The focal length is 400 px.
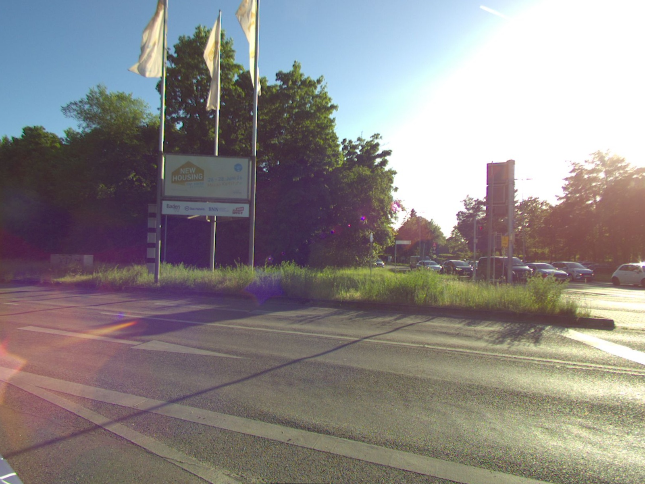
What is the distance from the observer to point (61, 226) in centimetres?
3867

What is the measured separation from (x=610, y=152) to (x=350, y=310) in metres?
77.7

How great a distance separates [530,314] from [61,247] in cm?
4014

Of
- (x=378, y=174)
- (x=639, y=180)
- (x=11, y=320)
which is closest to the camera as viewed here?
(x=11, y=320)

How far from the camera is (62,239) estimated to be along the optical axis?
123 feet

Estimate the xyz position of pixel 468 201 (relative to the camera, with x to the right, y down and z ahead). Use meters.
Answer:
(26.50, -7.18, 75.43)

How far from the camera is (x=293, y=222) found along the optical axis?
107 feet

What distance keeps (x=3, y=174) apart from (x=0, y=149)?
13.4 meters

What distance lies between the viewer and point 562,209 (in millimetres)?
80051

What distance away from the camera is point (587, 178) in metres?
72.3

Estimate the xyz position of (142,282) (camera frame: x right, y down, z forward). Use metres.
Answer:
(-6.20, 1.35, 13.42)

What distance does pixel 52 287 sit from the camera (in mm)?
14235

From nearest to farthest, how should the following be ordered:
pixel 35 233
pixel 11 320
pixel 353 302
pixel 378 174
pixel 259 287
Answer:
pixel 11 320
pixel 353 302
pixel 259 287
pixel 378 174
pixel 35 233

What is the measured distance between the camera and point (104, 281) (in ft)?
45.6

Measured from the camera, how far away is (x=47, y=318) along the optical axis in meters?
8.25

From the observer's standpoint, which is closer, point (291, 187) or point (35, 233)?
point (291, 187)

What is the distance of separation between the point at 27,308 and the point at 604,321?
1284cm

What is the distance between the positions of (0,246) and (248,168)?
39642 mm

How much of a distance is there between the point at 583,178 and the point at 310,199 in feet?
201

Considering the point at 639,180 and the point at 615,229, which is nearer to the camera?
the point at 639,180

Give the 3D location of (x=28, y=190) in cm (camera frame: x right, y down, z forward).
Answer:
(-3298, -559, 4292)

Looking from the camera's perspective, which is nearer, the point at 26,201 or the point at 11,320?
the point at 11,320

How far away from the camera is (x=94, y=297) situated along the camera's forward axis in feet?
39.5
